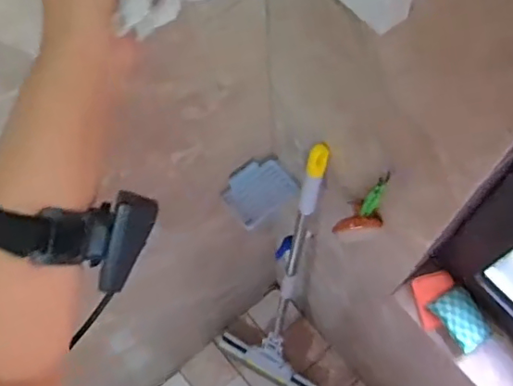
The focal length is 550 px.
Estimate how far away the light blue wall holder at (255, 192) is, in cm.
103.0
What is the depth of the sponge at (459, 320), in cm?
100.9
